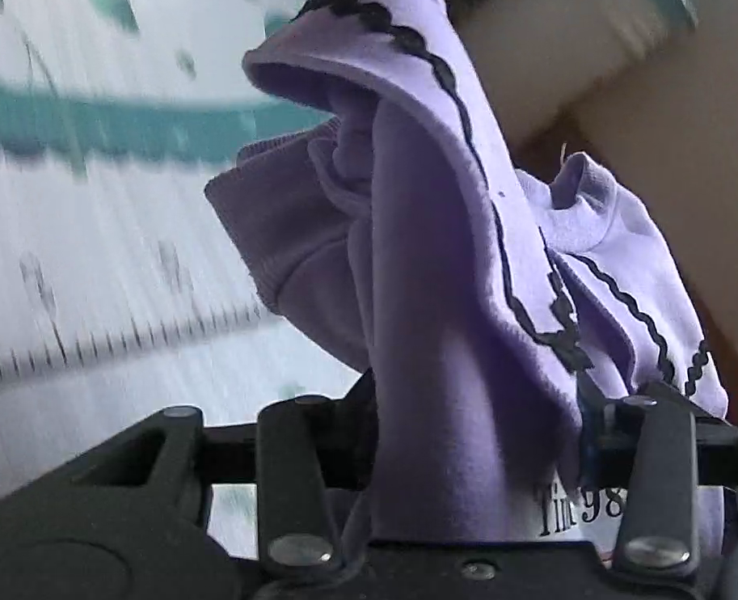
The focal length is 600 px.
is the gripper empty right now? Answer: no, it's got some fabric between its jaws.
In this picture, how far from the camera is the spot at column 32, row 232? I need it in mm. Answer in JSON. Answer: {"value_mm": 306}
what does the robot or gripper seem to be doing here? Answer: picking up or handling a piece of clothing
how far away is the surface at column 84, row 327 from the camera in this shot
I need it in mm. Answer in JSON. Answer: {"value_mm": 304}
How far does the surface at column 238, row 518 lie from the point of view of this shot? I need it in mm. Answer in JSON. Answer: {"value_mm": 305}
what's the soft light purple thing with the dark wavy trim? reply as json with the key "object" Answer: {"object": "sweatshirt"}
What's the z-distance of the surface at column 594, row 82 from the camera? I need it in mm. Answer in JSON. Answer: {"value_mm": 1043}
